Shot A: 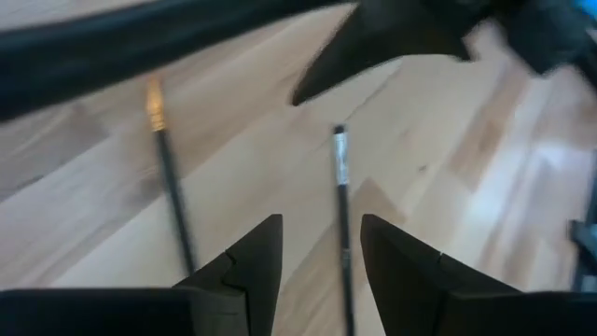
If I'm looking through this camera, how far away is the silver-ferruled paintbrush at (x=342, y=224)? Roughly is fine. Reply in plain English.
Close to 21 cm.

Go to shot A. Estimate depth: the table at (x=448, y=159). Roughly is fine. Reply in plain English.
28 cm from the camera.

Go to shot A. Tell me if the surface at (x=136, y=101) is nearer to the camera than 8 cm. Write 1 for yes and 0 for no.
0

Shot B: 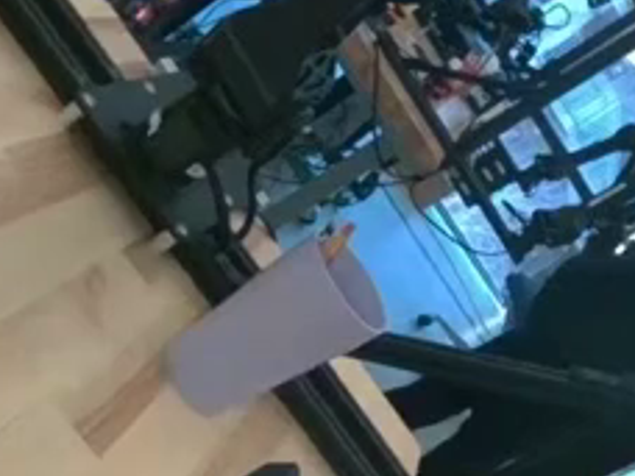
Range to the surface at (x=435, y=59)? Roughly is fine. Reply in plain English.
Roughly 232 cm from the viewpoint.

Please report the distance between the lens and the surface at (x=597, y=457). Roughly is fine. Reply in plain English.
About 65 cm from the camera.

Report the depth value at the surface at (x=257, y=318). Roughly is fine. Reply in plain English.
The surface at (x=257, y=318) sits about 56 cm away.

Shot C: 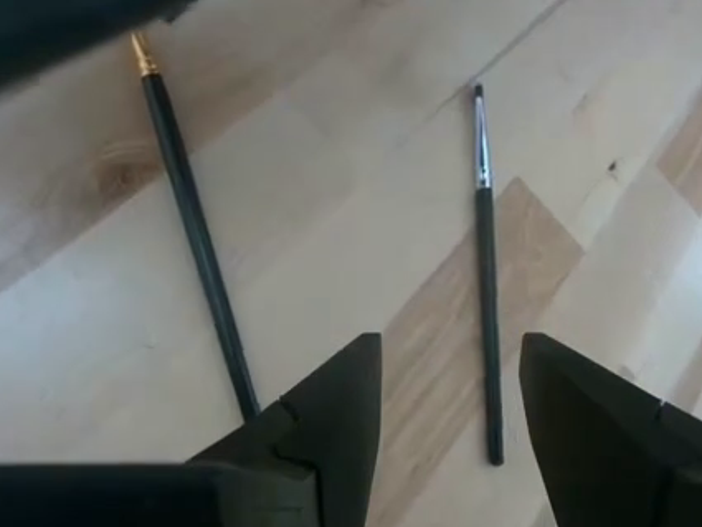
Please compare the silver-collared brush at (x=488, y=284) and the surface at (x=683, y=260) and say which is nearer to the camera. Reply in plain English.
Should be the silver-collared brush at (x=488, y=284).

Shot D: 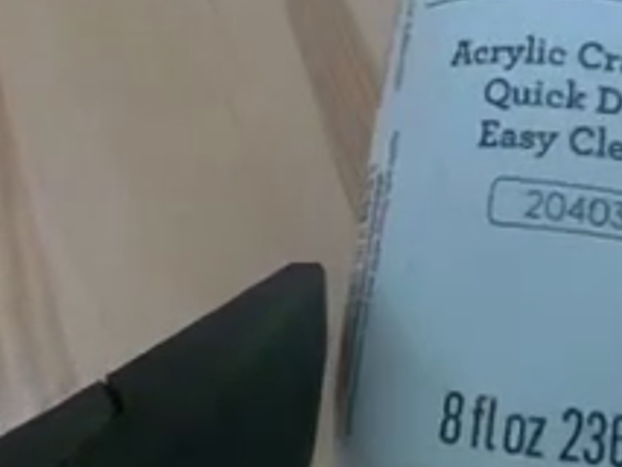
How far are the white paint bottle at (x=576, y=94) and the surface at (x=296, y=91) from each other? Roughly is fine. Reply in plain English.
Approximately 6 cm.

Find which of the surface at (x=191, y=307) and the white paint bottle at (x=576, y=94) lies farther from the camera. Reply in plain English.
The surface at (x=191, y=307), I'd say.

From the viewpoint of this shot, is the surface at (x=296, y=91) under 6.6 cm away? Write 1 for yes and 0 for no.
0

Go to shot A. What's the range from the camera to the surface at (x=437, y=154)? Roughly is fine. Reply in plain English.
That's 28 cm.

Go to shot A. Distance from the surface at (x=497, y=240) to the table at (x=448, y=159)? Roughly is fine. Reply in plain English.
Roughly 9 cm.

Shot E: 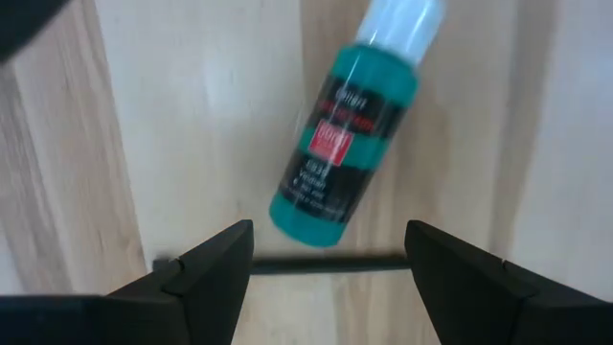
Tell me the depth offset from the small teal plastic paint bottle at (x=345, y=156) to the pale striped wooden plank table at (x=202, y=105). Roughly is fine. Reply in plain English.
I'd say 3 cm.

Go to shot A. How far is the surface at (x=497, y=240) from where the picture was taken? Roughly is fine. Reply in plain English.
27 cm, roughly.

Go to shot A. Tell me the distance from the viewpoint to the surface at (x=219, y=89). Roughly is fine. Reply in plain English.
I'd estimate 20 cm.

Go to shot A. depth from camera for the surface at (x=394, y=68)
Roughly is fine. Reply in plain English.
Its depth is about 29 cm.

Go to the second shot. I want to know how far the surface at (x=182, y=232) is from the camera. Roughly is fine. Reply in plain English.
67 cm.

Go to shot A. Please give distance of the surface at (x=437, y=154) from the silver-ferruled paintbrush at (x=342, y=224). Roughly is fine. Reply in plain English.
The distance is about 13 cm.

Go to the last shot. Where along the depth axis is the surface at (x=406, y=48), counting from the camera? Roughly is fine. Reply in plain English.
Close to 11 cm.

